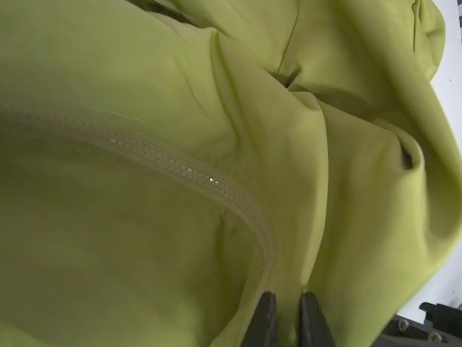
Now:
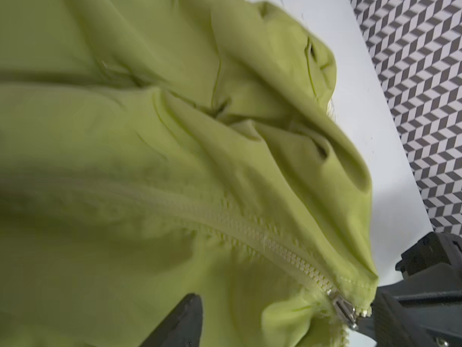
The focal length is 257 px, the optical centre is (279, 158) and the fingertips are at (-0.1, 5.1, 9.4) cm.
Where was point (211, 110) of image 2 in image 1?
[278, 75]
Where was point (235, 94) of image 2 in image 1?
[305, 63]
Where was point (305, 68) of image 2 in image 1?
[410, 31]
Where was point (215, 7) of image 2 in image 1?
out of view
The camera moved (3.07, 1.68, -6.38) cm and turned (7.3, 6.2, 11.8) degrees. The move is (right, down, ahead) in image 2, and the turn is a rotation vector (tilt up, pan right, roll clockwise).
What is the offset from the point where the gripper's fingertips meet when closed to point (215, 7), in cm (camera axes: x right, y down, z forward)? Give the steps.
In image 1: out of view, so can't triangulate
Depth by eye ≈ 21.8 cm
Right of the camera ≈ -5.5 cm
Down from the camera ≈ -12.0 cm
Offset = (right, down, depth) - fingertips = (-5.5, -12.0, 21.8) - (-0.1, 5.1, 9.4) = (-5.4, -17.1, 12.4) cm
Between the fingers? no
